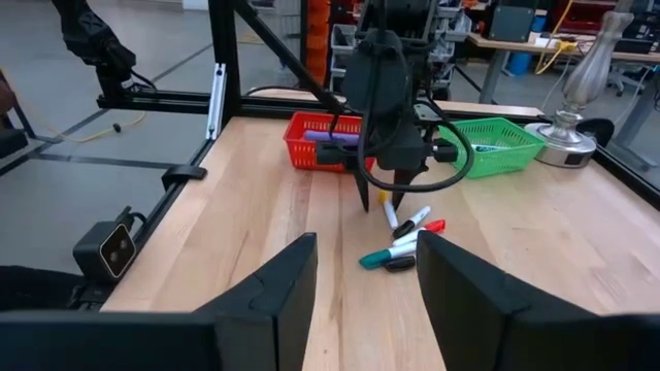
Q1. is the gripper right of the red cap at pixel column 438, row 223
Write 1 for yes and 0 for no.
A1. 0

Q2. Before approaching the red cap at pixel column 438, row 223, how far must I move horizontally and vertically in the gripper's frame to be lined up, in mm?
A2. right by 129 millimetres / down by 142 millimetres

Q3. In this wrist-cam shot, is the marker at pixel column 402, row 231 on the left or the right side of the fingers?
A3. right

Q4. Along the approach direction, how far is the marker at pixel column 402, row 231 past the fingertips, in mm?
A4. 280 millimetres

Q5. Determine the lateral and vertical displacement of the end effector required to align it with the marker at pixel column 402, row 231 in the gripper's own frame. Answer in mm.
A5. right by 79 millimetres / down by 145 millimetres

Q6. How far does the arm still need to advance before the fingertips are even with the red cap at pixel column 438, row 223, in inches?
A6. 11.7 inches

